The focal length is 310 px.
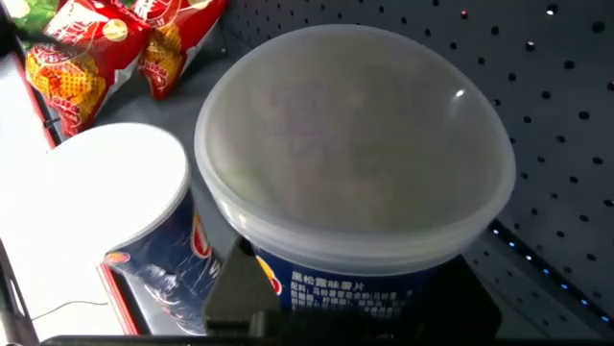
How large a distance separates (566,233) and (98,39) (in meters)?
0.543

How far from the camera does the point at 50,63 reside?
405mm

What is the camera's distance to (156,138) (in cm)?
15.3

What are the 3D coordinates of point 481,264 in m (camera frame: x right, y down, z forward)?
(0.176, 0.092, 0.314)

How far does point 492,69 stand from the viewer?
22.7 centimetres

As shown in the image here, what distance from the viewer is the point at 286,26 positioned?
0.391 meters

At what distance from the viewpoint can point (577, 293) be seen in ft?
0.854

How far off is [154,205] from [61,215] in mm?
38

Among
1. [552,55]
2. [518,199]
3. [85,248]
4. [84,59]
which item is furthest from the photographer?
[84,59]

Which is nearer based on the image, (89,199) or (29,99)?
(89,199)

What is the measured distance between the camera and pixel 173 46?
1.503ft

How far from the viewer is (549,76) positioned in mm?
201

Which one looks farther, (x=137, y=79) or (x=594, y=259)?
(x=137, y=79)

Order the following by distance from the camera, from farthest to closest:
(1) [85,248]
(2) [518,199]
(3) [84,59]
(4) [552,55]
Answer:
(3) [84,59]
(2) [518,199]
(4) [552,55]
(1) [85,248]

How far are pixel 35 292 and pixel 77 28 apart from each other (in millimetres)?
365

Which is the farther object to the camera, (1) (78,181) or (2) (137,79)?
(2) (137,79)

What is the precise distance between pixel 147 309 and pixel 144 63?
0.344 metres

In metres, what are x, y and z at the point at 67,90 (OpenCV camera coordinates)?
(-0.317, -0.110, 0.416)

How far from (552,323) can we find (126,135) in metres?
0.367

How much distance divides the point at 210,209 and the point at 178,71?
0.244m

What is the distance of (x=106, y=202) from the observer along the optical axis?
0.132 metres

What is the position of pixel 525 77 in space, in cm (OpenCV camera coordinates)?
(14.9, -6.5, 21.2)

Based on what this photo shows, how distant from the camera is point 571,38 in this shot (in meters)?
0.183
